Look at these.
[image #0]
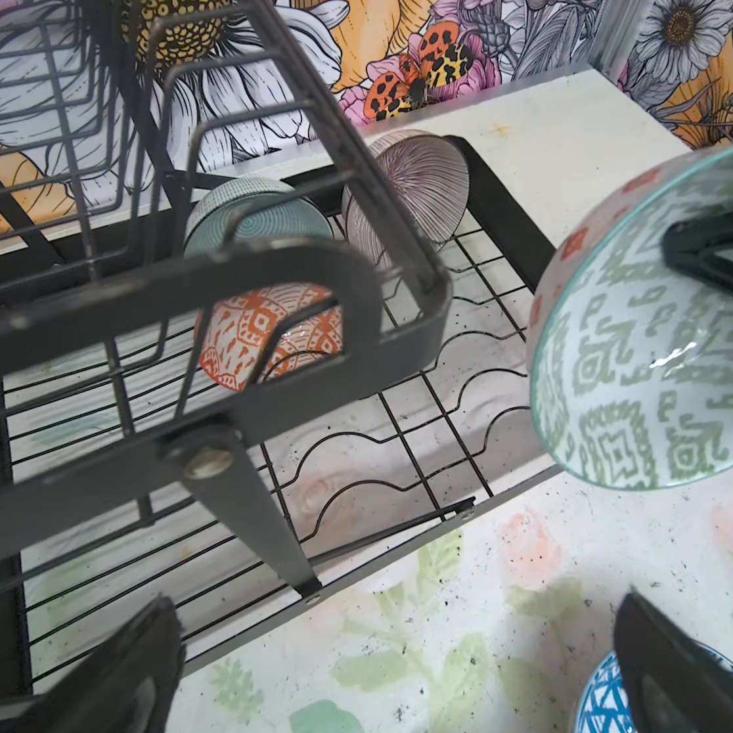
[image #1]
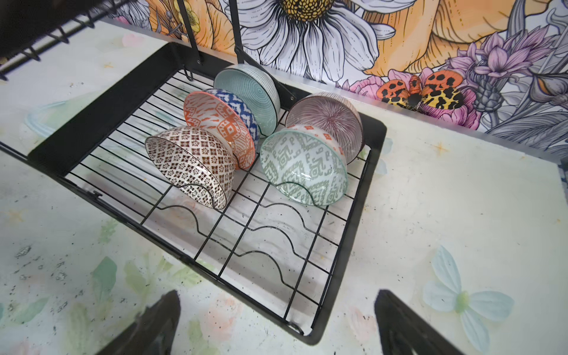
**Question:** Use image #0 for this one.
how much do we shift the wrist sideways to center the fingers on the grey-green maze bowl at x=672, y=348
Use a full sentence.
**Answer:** The side offset from the fingertips to the grey-green maze bowl at x=672, y=348 works out to 11.8 centimetres right.

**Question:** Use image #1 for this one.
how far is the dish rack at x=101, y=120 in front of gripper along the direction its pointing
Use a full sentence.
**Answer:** The axial distance from the jaws to the dish rack at x=101, y=120 is 26.3 centimetres.

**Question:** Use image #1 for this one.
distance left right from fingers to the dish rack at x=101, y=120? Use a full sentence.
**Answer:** To be in line with the dish rack at x=101, y=120, the fingertips should slide 27.2 centimetres left.

